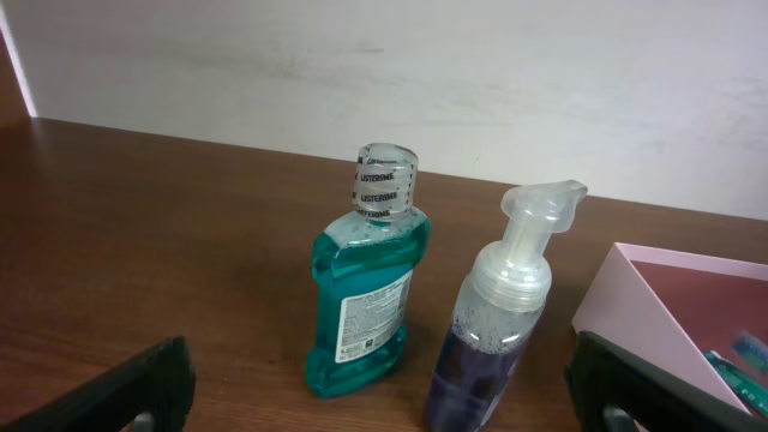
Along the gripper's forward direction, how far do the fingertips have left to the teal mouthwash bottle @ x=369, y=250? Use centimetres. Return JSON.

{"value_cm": 10.5}

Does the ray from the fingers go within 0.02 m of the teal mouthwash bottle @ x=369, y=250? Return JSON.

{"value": false}

